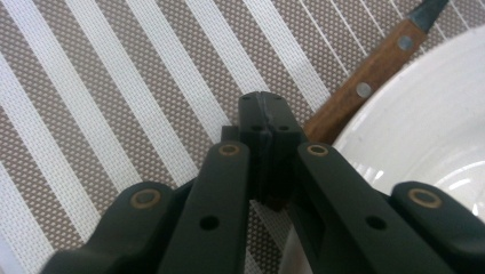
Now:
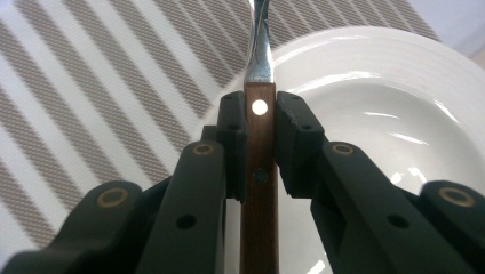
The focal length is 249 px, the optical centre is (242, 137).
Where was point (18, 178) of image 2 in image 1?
[56, 187]
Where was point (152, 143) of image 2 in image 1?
hidden
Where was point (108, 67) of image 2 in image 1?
[178, 48]
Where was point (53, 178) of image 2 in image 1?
[98, 192]
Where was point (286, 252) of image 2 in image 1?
out of view
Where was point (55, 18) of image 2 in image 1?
out of view
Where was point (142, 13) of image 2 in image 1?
out of view
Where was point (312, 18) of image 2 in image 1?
[465, 0]
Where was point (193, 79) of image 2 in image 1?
[291, 74]
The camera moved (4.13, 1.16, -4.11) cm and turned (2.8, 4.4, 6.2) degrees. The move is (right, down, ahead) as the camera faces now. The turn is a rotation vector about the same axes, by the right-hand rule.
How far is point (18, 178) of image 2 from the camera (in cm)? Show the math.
In image 1: (56, 187)
Lens distortion: small
Corrected for the turn = (56, 187) rotated by (-2.8, -4.4, -6.2) degrees = (29, 226)
Parallax in y = 226 - 178 = 48 px
Pixels from centre = 226 - 137 = 89 px
Depth = (focal length * move down - pixels from centre * move ahead) / parallax = (249 * 1.16 - 89 * (-4.11)) / 48 = (288.84 - (-365.79)) / 48 = 654.63 / 48 = 13.6 cm
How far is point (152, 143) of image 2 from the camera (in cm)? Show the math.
In image 1: hidden, so can't triangulate
Depth by eye ≈ 14.9 cm
